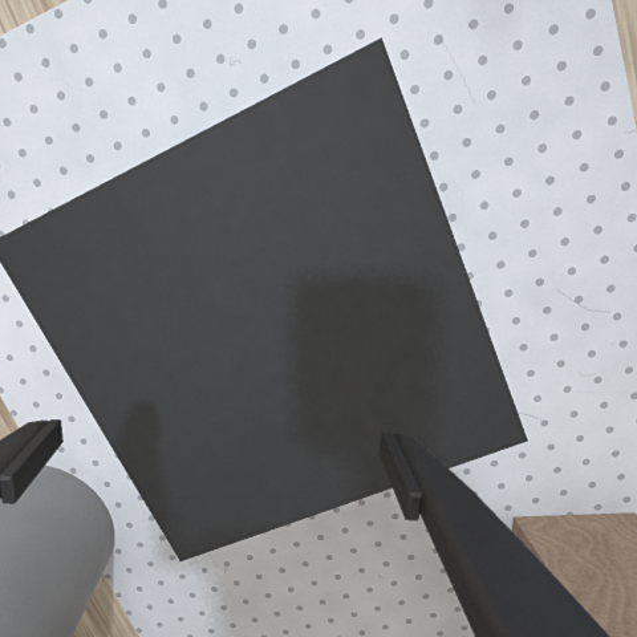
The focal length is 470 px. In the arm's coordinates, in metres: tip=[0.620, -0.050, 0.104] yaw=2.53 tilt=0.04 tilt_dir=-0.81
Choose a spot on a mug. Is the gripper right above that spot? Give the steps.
Mug: pixel (21, 567)
Spot straight below the gripper: (244, 344)
Offset right in the picture ≈ -0.099 m
Offset up in the picture ≈ -0.116 m
Picture right, in the arm's axes = (cos(yaw), sin(yaw)) = (cos(2.53), sin(2.53)) = (-0.819, 0.574)
Picture up, in the arm's axes = (-sin(yaw), cos(yaw)) = (-0.574, -0.819)
Move = offset right × picture right + offset up × picture up = -0.099 × (-0.819, 0.574) + (-0.116) × (-0.574, -0.819) = (0.148, 0.038) m
New position = tip + move = (0.620, -0.050) + (0.148, 0.038) = (0.768, -0.012) m
Length of the move = √(0.148² + 0.038²) = 0.153 m
Lined up (within 0.02 m)? 0.153 ≥ 0.02, so no
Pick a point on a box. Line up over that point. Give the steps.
Box: pixel (270, 311)
Spot straight below the gripper: (244, 344)
Offset right in the picture ≈ 0.008 m
Offset up in the picture ≈ 0.012 m
Picture right, in the arm's axes = (cos(yaw), sin(yaw)) = (cos(2.53), sin(2.53)) = (-0.819, 0.574)
Picture up, in the arm's axes = (-sin(yaw), cos(yaw)) = (-0.574, -0.819)
Move = offset right × picture right + offset up × picture up = 0.008 × (-0.819, 0.574) + 0.012 × (-0.574, -0.819) = (-0.013, -0.005) m
New position = tip + move = (0.620, -0.050) + (-0.013, -0.005) = (0.607, -0.055) m
Length of the move = √((-0.013)² + (-0.005)²) = 0.014 m
Lined up to begin with (within 0.02 m)? 0.014 < 0.02, so yes
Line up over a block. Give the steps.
Block: pixel (611, 568)
Spot straight below the gripper: (244, 344)
Offset right in the picture ≈ 0.169 m
Offset up in the picture ≈ -0.117 m
Picture right, in the arm's axes = (cos(yaw), sin(yaw)) = (cos(2.53), sin(2.53)) = (-0.819, 0.574)
Picture up, in the arm's axes = (-sin(yaw), cos(yaw)) = (-0.574, -0.819)
Move = offset right × picture right + offset up × picture up = 0.169 × (-0.819, 0.574) + (-0.117) × (-0.574, -0.819) = (-0.071, 0.193) m
New position = tip + move = (0.620, -0.050) + (-0.071, 0.193) = (0.549, 0.143) m
Length of the move = √((-0.071)² + 0.193²) = 0.206 m
Lined up to begin with (within 0.02 m)? 0.206 ≥ 0.02, so no
